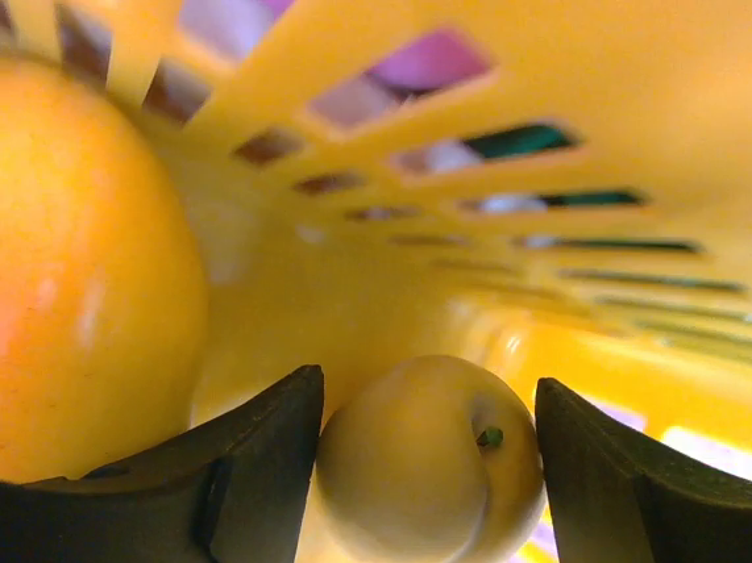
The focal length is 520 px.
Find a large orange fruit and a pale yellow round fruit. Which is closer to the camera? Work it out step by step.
Large orange fruit: at (92, 290), depth ≈ 8.2 cm
Pale yellow round fruit: at (422, 482), depth ≈ 11.3 cm
Comparison: 8.2 < 11.3
Closer: large orange fruit
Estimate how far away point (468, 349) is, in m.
0.184
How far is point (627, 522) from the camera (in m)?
0.078
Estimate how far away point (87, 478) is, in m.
0.071
